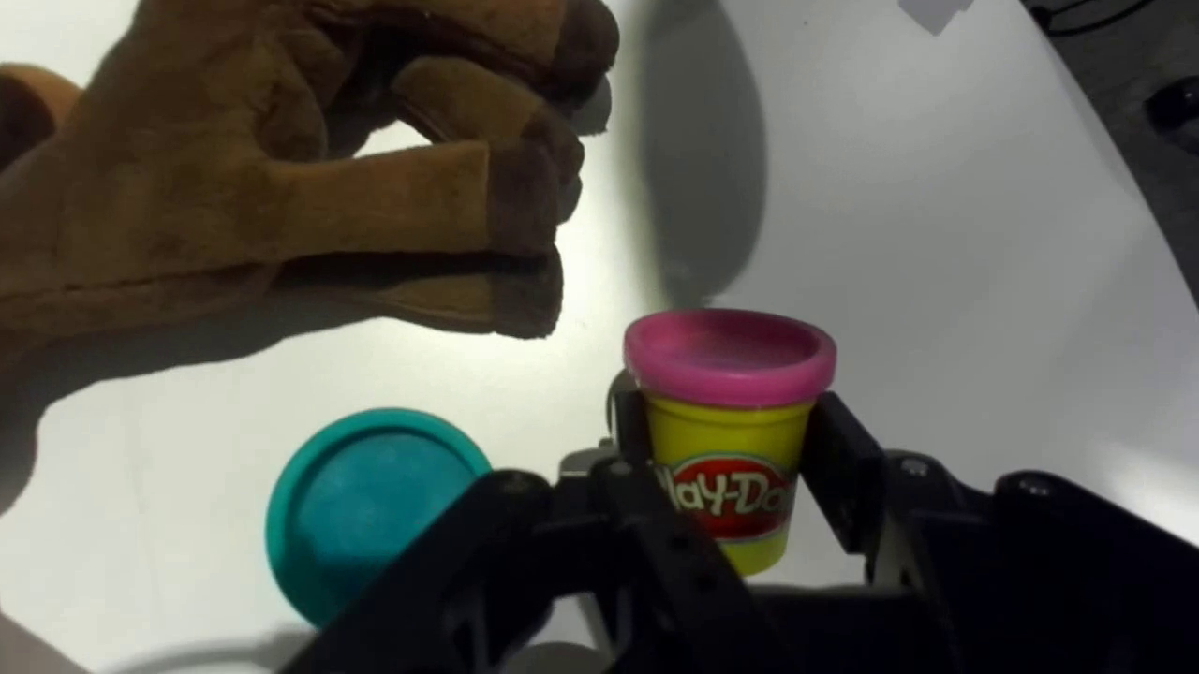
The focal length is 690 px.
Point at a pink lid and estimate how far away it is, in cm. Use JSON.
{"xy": [732, 369], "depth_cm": 15.1}
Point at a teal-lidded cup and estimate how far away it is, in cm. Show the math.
Position in the image: (369, 524)
Edge pixels: (272, 575), (439, 417)
Apparent size = sqrt((439 - 272)^2 + (575 - 417)^2) = 230 px
Actual size: about 4.8 cm
Distance from the camera = focal length * actual size / apparent size = 690 * 4.8 / 230 = 14.4 cm
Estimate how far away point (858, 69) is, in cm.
23.4
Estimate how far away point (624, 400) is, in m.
0.158
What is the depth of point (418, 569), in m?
0.097
